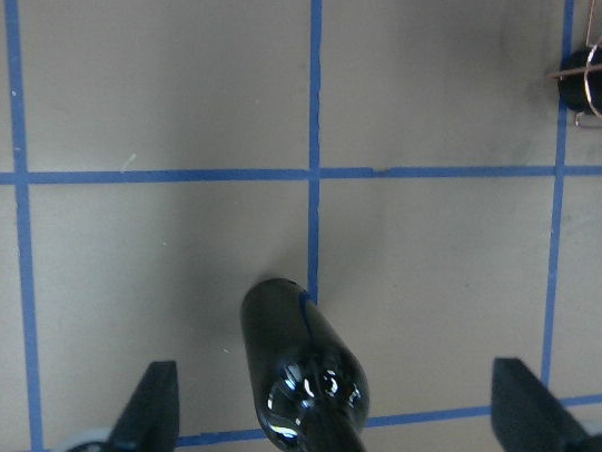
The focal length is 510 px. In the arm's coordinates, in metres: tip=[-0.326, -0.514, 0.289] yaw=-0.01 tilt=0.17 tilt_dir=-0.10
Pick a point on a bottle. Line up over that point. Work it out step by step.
Bottle: at (308, 384)
Spot straight below the gripper: (247, 212)
Offset right in the picture ≈ 0.018 m
Offset up in the picture ≈ -0.072 m
Picture right, in the arm's axes = (cos(yaw), sin(yaw)) = (cos(-0.01), sin(-0.01)) = (1.000, -0.010)
Picture up, in the arm's axes = (-sin(yaw), cos(yaw)) = (0.010, 1.000)
Move = offset right × picture right + offset up × picture up = 0.018 × (1.000, -0.010) + (-0.072) × (0.010, 1.000) = (0.017, -0.072) m
New position = tip + move = (-0.326, -0.514) + (0.017, -0.072) = (-0.309, -0.586) m
Length of the move = √(0.017² + (-0.072)²) = 0.074 m
Lined up before moving (within 0.02 m)? 0.074 ≥ 0.02, so no
